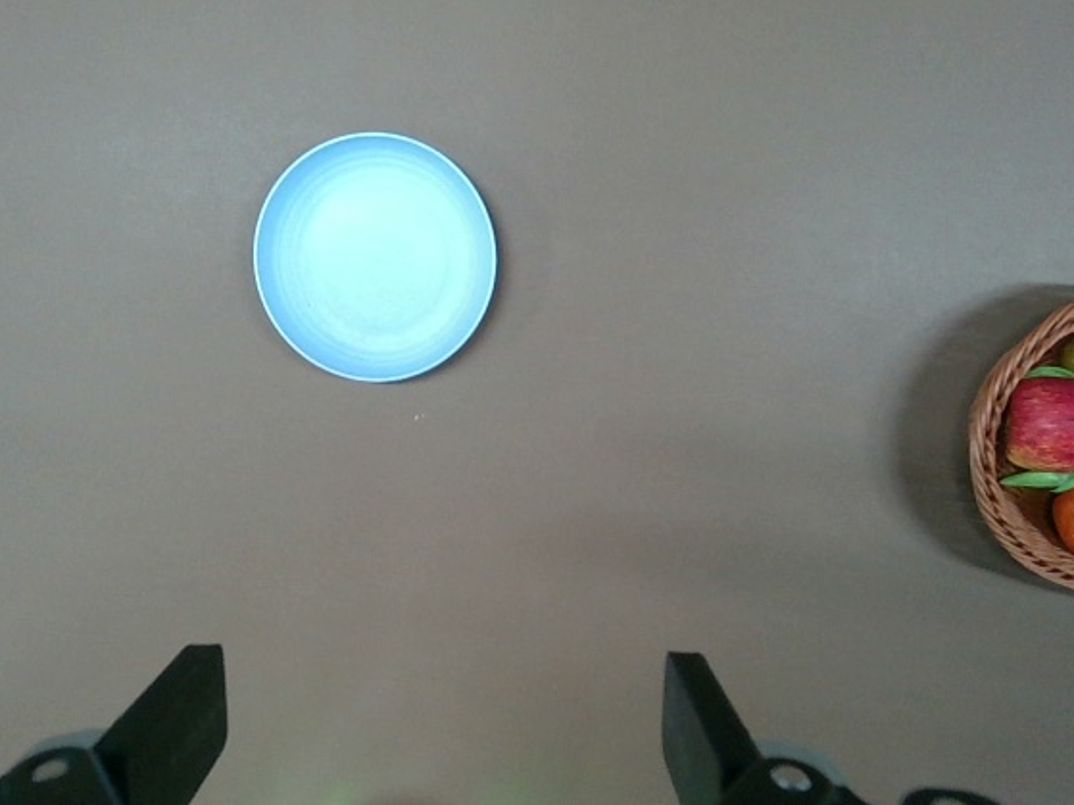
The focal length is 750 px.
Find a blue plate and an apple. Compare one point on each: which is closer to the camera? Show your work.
Blue plate: at (375, 256), depth ≈ 61.8 cm
Apple: at (1051, 423), depth ≈ 53.2 cm
Comparison: 53.2 < 61.8
Closer to the camera: apple
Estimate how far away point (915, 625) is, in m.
0.66
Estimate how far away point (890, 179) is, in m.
0.60
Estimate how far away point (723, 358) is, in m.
0.63
